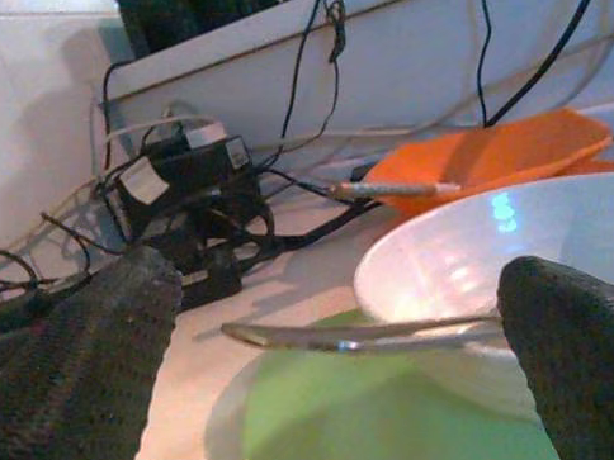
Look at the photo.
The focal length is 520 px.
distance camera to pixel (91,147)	70.7cm
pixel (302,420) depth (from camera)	23.8cm
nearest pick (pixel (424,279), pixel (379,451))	Pixel (379,451)
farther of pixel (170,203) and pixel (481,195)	Pixel (170,203)
